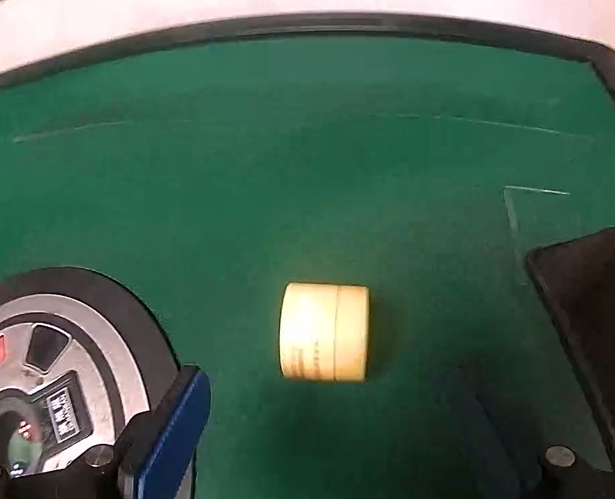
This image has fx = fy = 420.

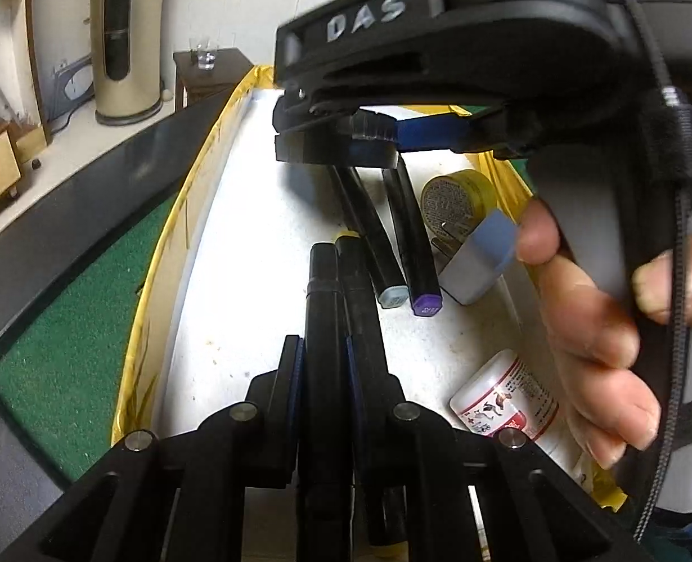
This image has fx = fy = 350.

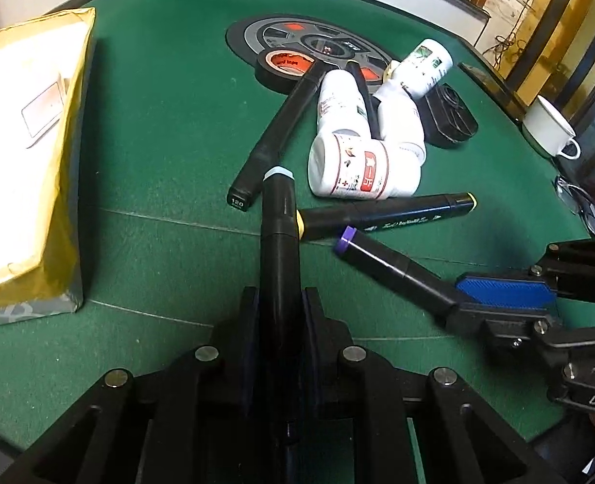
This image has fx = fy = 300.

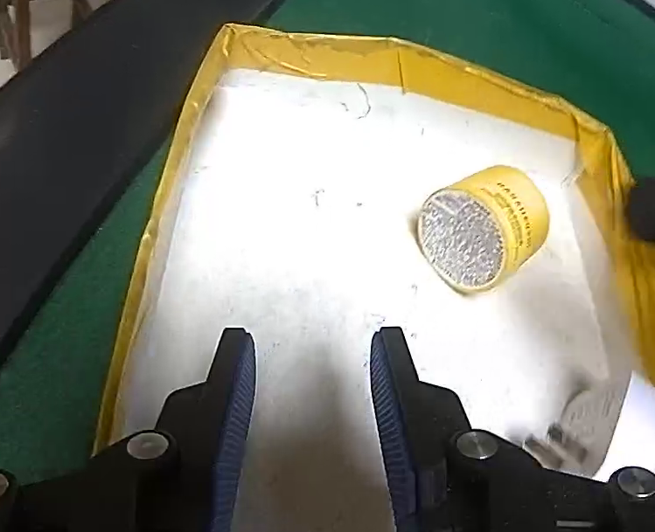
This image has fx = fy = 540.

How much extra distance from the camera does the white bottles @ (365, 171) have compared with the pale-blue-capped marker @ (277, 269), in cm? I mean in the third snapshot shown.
2.9
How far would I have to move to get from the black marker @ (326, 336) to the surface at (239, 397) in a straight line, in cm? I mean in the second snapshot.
3.8
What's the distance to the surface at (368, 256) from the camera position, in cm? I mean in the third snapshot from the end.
15.7
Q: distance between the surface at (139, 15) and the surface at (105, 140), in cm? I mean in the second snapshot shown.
59.1
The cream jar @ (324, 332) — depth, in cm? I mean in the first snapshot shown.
14.3
